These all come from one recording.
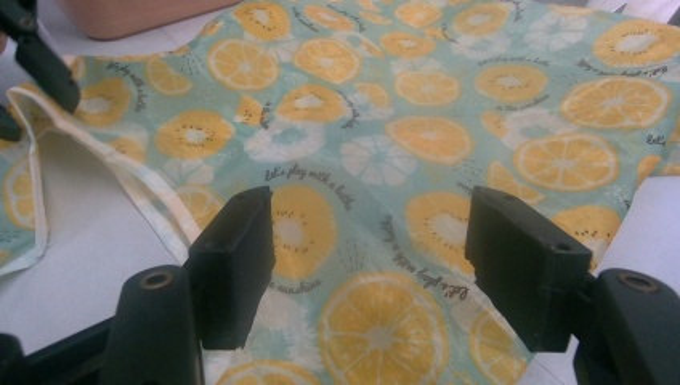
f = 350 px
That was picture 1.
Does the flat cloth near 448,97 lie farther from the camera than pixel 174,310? Yes.
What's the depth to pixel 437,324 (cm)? 14.7
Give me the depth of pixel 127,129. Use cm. 21.8
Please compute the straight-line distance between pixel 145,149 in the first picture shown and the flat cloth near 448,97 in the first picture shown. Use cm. 20.6
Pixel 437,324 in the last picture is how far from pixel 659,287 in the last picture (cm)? 9.6
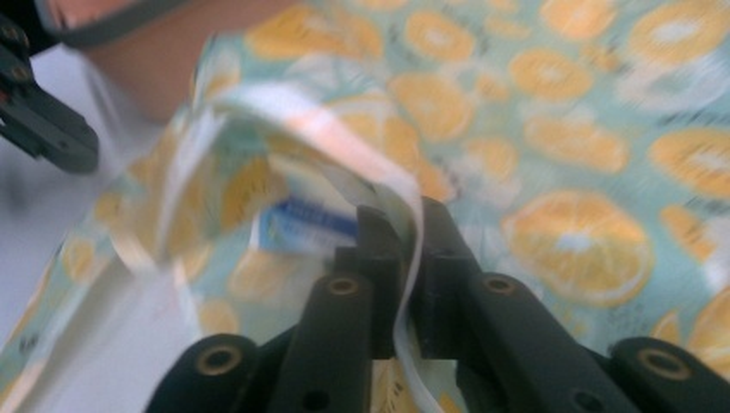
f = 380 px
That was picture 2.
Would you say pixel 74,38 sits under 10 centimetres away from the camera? No.
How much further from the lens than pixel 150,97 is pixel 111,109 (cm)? 4.3
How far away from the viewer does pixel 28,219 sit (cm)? 26.1
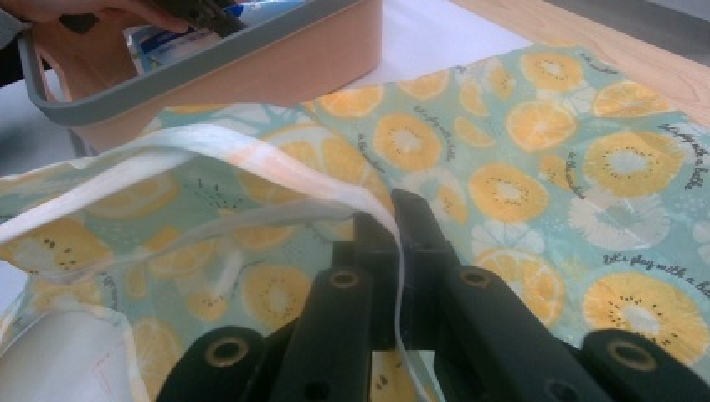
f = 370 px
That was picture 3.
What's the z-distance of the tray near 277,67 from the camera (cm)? 27.3
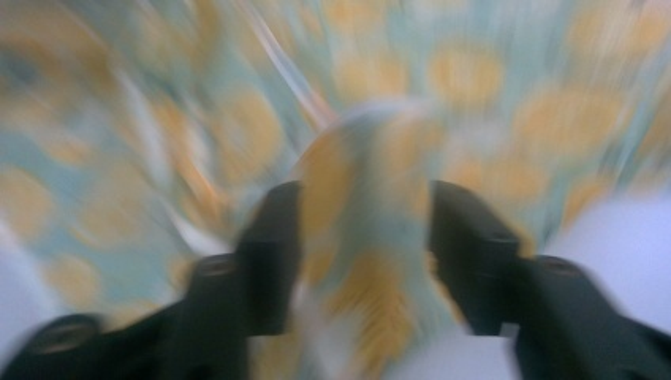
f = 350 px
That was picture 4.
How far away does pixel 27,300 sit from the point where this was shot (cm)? 16.0
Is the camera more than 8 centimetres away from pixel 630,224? Yes.
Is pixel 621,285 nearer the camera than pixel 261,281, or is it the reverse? pixel 261,281
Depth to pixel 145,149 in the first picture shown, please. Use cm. 20.7
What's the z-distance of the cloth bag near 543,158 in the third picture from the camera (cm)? 24.0
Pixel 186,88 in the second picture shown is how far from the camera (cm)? 28.1
